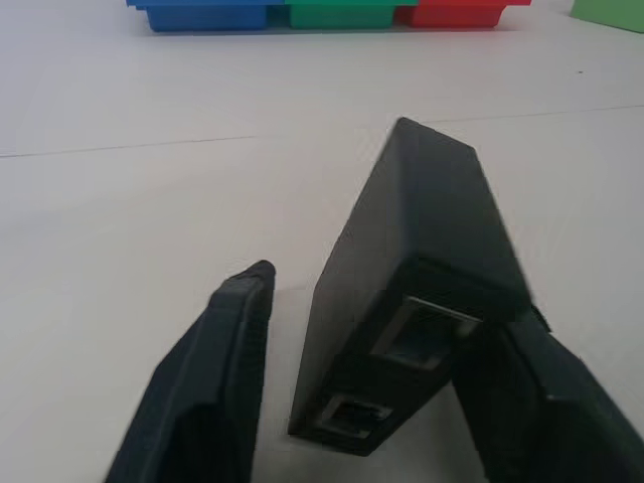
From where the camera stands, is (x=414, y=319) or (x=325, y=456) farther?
(x=325, y=456)

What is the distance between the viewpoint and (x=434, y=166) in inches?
3.10

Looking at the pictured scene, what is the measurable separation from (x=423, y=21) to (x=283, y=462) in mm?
409

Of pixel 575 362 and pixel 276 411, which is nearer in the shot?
pixel 575 362

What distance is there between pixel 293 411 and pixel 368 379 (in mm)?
26

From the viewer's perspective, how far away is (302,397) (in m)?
0.085

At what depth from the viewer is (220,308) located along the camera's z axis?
0.070 metres

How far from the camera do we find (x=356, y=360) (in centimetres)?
6.9

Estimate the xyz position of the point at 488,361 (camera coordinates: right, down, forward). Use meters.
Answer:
(0.030, 0.021, 0.070)

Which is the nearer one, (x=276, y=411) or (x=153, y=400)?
(x=153, y=400)

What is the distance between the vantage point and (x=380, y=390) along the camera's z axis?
0.238 feet

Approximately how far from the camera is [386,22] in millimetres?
369

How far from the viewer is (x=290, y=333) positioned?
10.7cm

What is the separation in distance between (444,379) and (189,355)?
4.3 cm

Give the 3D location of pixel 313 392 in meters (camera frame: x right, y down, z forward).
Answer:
(-0.002, 0.030, 0.078)

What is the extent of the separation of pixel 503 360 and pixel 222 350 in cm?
4.7

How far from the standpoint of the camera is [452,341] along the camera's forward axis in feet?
0.212
